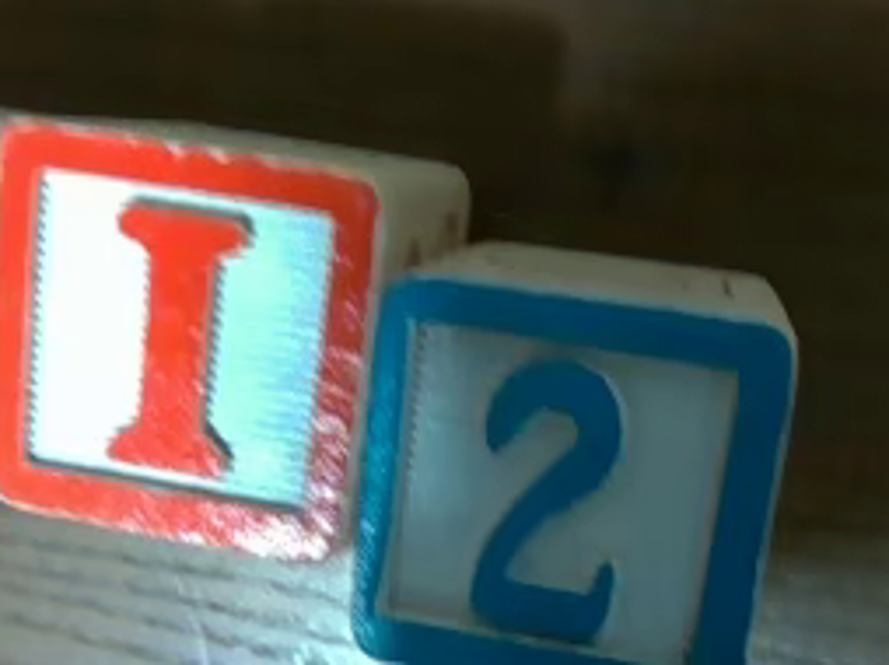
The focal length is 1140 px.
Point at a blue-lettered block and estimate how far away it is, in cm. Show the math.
Location: (582, 386)
Edge pixels: (367, 436), (772, 501)
Apparent size = sqrt((772 - 367)^2 + (501 - 436)^2) = 410 px
True size: about 2.9 cm
Distance from the camera = focal length * true size / apparent size = 1140 * 2.9 / 410 = 8.1 cm
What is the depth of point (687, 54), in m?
0.102
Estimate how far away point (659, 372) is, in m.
0.078
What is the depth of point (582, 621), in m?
0.081
